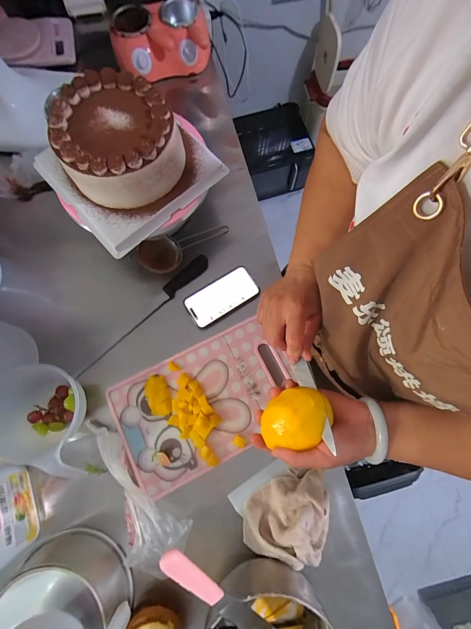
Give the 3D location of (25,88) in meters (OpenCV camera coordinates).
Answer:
(-0.505, -0.542, 0.685)

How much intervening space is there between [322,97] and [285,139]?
0.318m

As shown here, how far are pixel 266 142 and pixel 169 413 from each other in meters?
1.352

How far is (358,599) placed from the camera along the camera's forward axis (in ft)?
1.485

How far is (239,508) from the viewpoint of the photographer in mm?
489

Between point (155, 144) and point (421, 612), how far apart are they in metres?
1.638

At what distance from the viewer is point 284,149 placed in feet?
4.829

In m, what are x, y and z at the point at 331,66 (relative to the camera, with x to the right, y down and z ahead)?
(0.382, -0.982, 1.107)

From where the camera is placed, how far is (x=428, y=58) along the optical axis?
0.190m

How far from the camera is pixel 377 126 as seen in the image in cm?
24.1

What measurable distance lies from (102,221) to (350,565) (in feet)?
2.455

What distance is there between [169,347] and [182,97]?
27.99 inches

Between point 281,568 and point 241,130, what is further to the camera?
point 241,130

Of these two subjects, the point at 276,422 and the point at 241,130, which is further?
the point at 241,130

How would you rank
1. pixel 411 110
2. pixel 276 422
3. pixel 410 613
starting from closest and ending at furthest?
1. pixel 411 110
2. pixel 276 422
3. pixel 410 613

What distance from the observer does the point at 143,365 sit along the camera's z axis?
2.040ft

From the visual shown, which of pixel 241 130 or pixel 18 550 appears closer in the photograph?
pixel 18 550

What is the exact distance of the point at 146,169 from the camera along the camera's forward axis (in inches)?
17.40

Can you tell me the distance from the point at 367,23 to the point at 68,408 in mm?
1639

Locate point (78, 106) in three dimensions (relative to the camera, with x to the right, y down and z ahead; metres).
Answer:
(-0.260, -0.343, 0.469)

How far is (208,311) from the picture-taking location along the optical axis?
22.95 inches

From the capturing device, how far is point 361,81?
26.8cm

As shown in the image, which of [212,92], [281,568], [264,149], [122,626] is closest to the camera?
[122,626]
